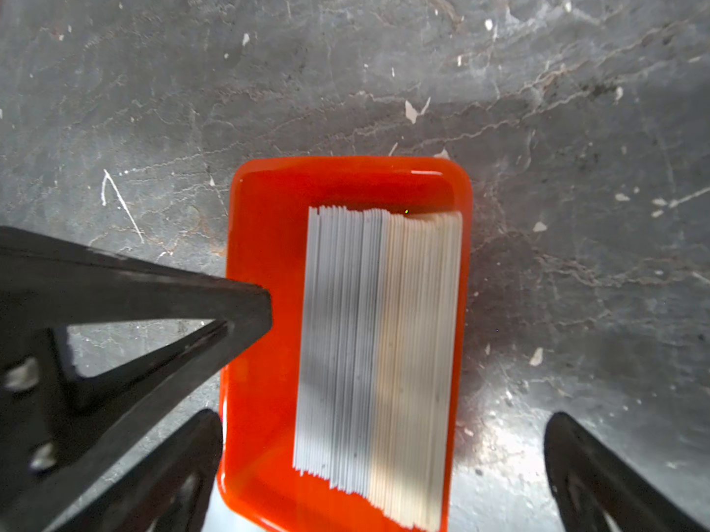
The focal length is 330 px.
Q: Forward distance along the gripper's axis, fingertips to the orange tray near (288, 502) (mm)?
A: 11
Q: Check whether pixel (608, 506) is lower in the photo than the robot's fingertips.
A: yes
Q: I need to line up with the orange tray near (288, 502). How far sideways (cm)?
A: 3.6 left
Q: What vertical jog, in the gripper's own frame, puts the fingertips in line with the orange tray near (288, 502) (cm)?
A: 5.8 down
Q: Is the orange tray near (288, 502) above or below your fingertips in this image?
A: below
